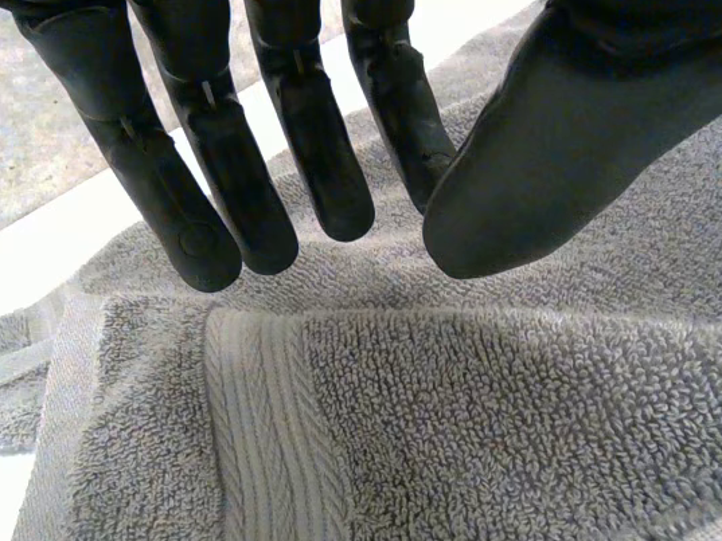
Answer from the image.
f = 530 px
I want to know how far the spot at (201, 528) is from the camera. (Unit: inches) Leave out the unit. 5.7
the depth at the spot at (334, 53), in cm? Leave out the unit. 67.6
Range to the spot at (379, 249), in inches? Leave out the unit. 8.8
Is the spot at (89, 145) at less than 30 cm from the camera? No.
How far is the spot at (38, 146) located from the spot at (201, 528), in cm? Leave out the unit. 57.1
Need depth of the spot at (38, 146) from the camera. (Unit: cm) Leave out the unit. 57.7
